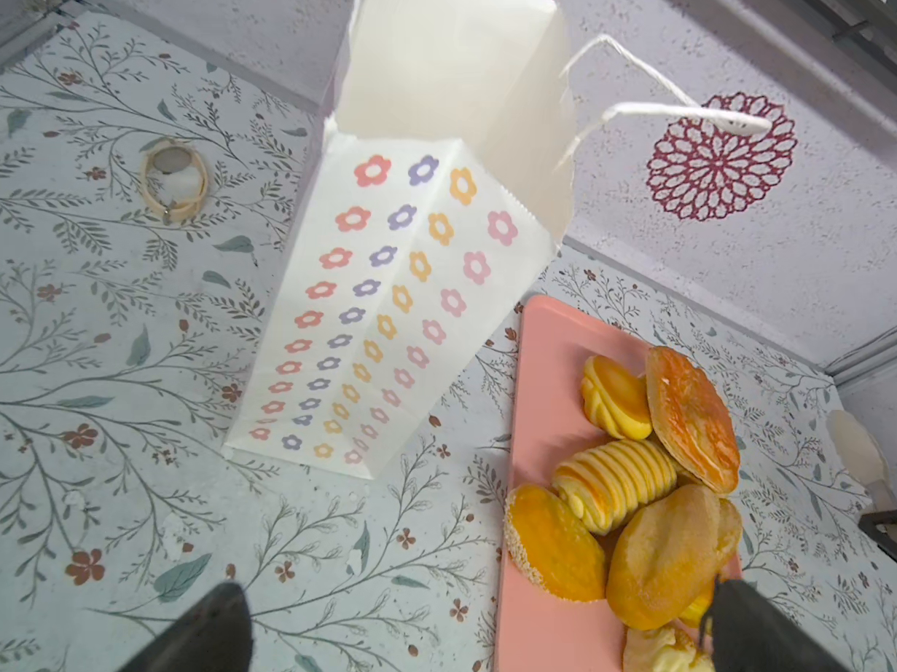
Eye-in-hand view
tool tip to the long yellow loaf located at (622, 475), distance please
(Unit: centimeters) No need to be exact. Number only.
37

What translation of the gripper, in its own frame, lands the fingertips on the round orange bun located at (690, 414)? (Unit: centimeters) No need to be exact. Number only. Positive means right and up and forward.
+20, -19, +32

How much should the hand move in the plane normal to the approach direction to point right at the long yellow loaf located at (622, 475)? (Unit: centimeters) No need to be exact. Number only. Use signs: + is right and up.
+13, -22

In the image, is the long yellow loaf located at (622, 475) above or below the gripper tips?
above

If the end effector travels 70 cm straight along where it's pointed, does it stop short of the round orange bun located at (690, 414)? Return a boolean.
false

